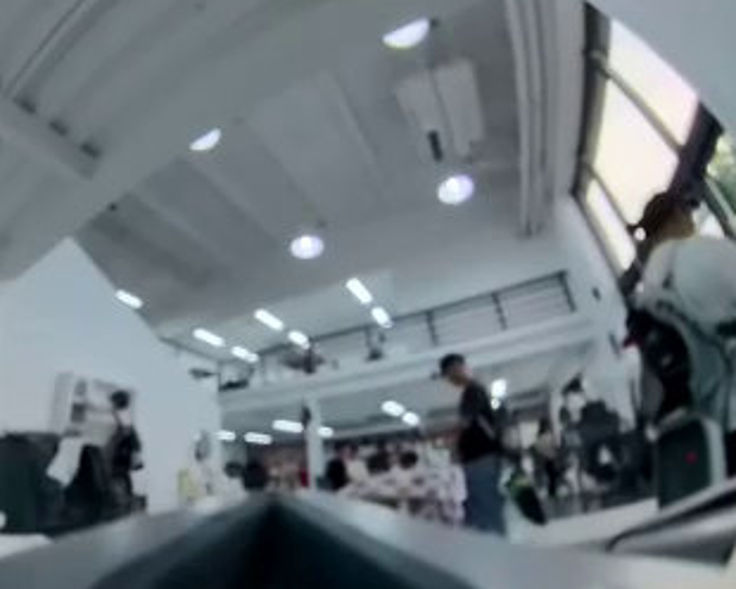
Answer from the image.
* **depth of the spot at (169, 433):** 4.11 m
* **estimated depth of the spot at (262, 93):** 1.45 m
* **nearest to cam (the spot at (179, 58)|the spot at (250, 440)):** The spot at (179, 58)
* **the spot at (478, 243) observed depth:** 7.09 m
